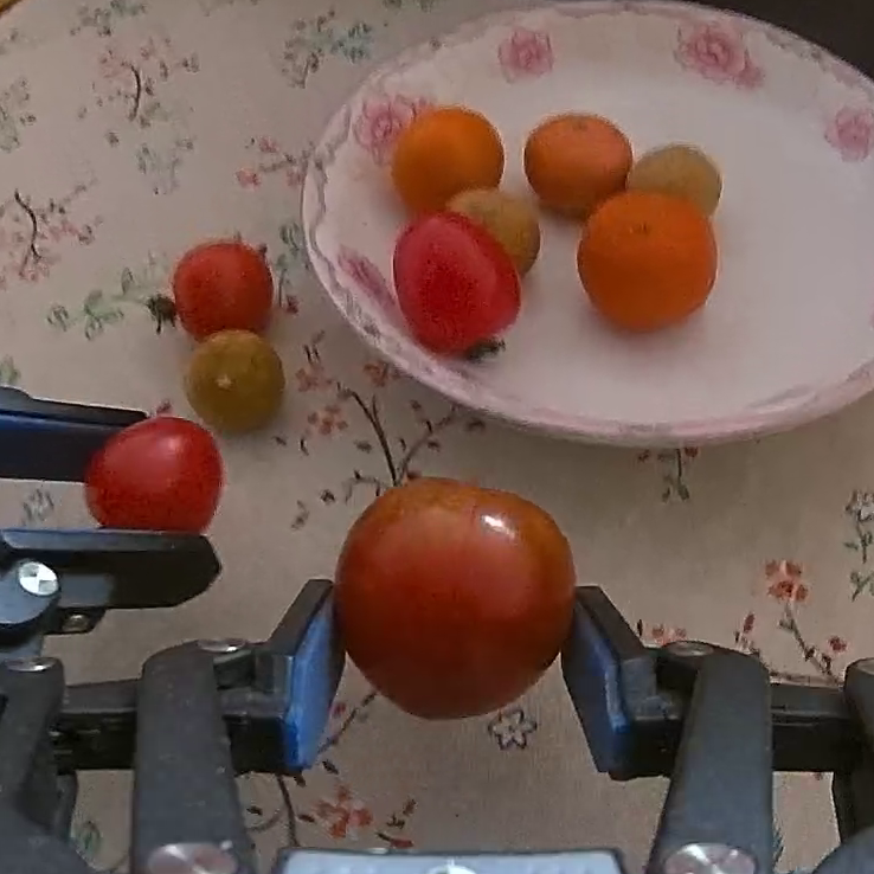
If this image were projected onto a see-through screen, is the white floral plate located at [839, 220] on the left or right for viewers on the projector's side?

Right.

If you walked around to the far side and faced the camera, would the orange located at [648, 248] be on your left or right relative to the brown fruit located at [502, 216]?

Left.

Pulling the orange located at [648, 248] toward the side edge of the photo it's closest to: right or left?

Right.

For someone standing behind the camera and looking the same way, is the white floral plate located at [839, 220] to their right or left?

Right.

